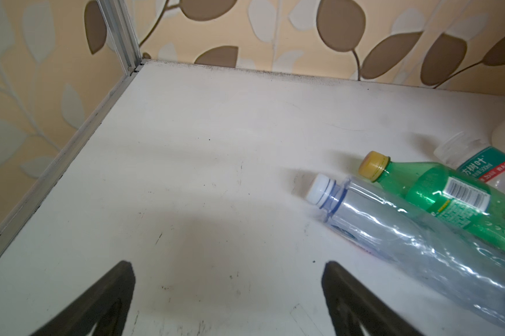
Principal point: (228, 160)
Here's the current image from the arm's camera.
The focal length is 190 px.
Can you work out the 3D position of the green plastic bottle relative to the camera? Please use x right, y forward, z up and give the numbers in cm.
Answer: (19.8, 18.4, -3.0)
